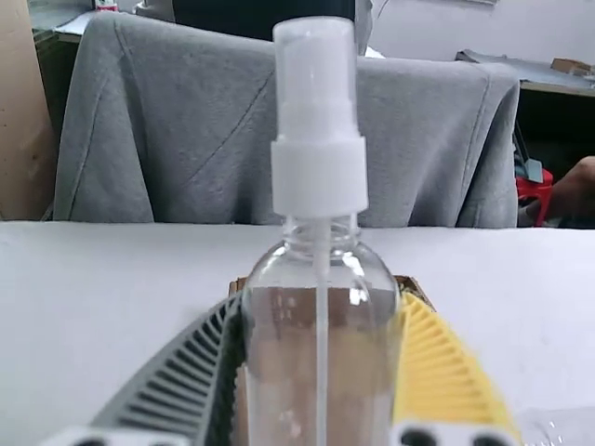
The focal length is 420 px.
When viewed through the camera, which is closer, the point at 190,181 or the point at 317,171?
the point at 317,171

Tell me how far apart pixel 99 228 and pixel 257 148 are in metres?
0.197

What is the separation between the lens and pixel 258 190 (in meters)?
0.498

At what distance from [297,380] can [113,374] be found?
25.1 centimetres

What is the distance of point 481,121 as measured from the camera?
0.479 m

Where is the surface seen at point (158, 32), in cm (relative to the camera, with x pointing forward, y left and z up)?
(39.3, 13.1, 17.9)

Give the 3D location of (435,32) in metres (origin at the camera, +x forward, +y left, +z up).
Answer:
(2.198, -0.711, 1.003)

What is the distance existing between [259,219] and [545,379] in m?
0.329

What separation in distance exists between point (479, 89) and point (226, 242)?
32.2 centimetres

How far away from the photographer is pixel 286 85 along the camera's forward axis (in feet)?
0.305

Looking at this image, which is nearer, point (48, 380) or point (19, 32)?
point (48, 380)

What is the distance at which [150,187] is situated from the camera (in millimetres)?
497

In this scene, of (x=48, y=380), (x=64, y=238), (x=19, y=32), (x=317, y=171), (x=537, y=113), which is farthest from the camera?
(x=537, y=113)

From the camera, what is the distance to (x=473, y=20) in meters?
2.168

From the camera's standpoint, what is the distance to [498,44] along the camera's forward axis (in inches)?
87.47

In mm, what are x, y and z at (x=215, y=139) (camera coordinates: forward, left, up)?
(460, 92, 93)

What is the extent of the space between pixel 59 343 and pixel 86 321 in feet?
0.086

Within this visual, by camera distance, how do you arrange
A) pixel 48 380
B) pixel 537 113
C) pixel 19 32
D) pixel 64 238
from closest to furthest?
pixel 48 380, pixel 64 238, pixel 19 32, pixel 537 113

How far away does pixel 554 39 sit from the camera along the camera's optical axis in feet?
7.234

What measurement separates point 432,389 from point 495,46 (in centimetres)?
256.4

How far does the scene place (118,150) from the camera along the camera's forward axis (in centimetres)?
45.0

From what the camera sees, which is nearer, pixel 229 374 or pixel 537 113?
pixel 229 374

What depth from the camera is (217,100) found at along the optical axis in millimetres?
431
